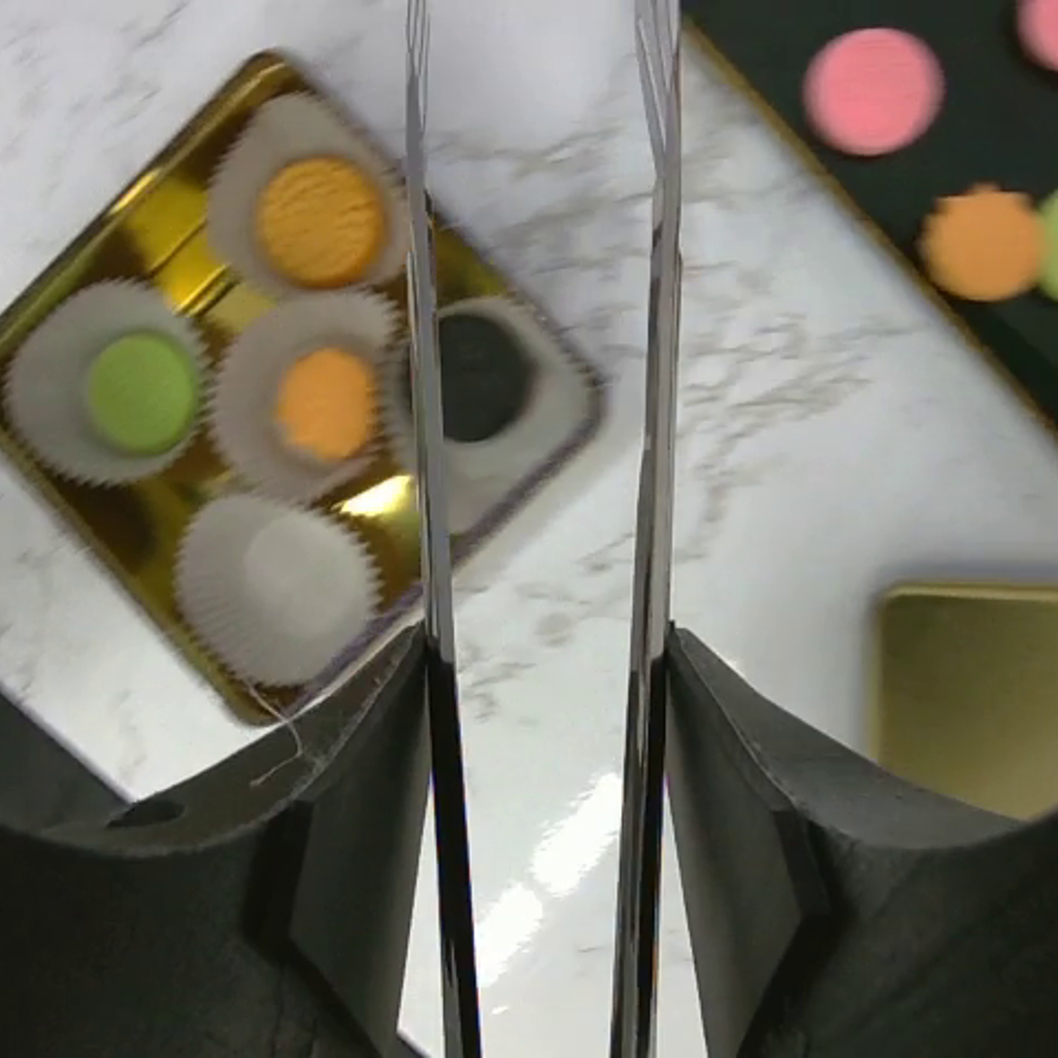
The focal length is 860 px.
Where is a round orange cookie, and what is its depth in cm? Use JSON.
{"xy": [322, 219], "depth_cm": 32.2}
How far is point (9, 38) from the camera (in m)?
0.35
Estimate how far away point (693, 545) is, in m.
0.33
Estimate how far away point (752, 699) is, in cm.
10.8
